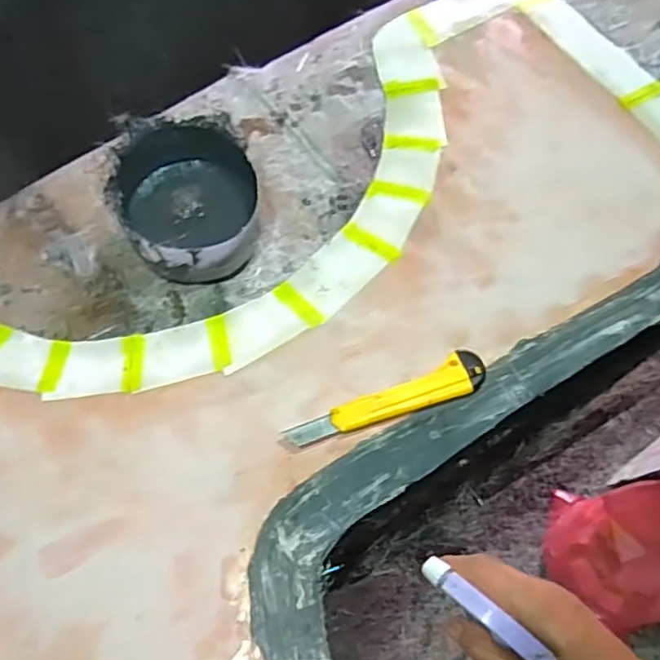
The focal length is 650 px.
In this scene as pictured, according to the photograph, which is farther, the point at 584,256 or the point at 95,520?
the point at 584,256

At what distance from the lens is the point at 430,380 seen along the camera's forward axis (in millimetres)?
572

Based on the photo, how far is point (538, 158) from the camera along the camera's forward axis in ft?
2.24

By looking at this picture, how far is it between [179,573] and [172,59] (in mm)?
1289

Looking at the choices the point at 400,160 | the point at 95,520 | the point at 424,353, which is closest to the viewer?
the point at 95,520

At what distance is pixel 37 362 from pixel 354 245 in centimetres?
31.7

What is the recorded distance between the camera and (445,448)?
56.9cm

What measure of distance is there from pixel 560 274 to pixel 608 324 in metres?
0.06

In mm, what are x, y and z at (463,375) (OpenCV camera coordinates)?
(118, 44, 576)

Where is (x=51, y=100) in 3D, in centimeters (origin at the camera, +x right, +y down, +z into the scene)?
(-59.4, -47.3, 144.6)

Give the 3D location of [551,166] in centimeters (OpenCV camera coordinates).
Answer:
(21.8, -15.4, 67.8)

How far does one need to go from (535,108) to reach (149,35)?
3.400 ft

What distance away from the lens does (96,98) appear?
1.49 metres

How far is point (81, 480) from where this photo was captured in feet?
1.75

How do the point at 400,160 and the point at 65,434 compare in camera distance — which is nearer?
the point at 65,434

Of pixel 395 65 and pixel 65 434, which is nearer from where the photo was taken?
pixel 65 434

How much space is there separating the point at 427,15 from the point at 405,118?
14.3 centimetres

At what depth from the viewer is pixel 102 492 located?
529mm

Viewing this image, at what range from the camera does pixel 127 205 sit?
83.5 cm

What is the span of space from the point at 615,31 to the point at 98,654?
41.03 inches

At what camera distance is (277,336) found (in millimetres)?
604

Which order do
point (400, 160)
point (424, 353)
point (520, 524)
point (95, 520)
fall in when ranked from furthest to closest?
point (520, 524) → point (400, 160) → point (424, 353) → point (95, 520)

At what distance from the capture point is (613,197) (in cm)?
66.4
